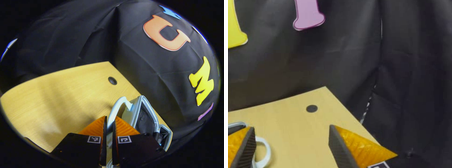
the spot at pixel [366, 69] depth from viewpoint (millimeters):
1057
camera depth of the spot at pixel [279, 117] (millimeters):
777
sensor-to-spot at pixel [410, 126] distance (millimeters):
1063
